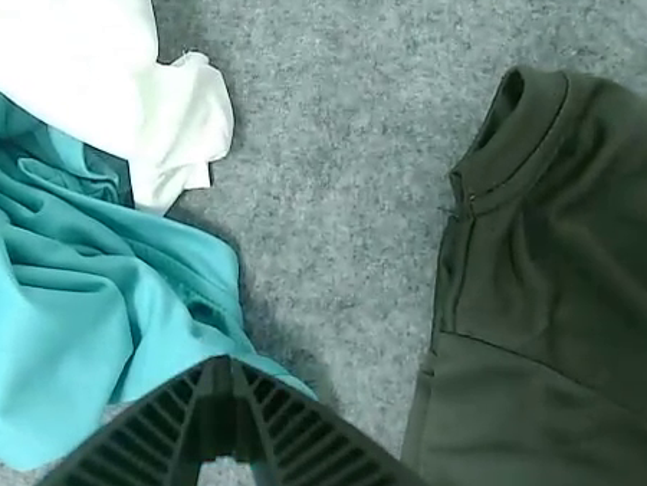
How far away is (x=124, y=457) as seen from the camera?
0.10 meters

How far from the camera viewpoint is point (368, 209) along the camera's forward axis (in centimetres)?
28.4

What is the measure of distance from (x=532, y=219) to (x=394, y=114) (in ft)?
0.24

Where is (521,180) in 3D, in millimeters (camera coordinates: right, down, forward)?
(78, -25, 266)

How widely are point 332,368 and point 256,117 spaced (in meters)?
0.12

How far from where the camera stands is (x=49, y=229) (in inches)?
9.62

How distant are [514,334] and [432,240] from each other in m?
0.05

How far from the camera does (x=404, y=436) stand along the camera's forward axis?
0.901 feet

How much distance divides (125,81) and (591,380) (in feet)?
0.73

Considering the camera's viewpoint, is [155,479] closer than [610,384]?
Yes

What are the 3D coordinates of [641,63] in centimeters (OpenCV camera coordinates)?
(13.4, -7.5, 29.0)

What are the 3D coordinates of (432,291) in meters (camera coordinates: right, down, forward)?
(0.046, 0.021, 0.282)

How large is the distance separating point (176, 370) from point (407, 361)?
10.0 centimetres

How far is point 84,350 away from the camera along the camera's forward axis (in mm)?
230

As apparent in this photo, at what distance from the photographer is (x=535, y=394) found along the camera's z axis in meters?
0.28

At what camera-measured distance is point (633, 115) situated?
27.8cm

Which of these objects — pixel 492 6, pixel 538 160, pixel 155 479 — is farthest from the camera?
pixel 492 6

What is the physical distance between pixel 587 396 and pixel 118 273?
19.7 centimetres

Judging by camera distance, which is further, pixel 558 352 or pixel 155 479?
pixel 558 352

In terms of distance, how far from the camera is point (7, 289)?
210 mm

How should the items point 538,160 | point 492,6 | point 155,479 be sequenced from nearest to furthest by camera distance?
1. point 155,479
2. point 538,160
3. point 492,6

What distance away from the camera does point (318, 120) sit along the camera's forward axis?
11.35 inches

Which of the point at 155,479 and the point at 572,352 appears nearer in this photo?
the point at 155,479
